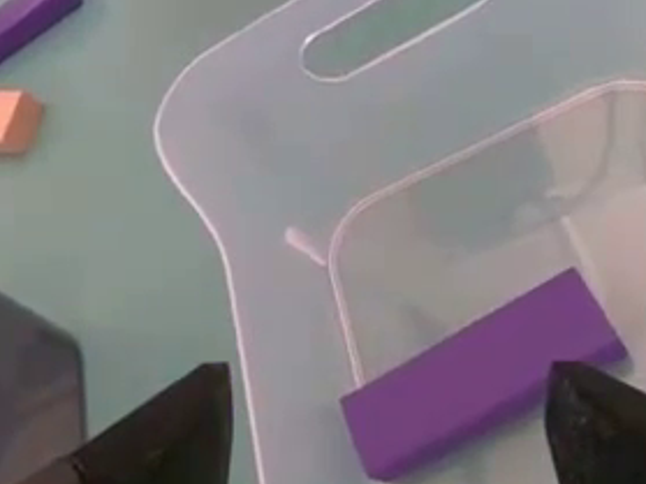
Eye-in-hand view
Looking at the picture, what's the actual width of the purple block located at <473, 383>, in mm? 26 mm
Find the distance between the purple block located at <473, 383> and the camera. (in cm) 19.6 cm
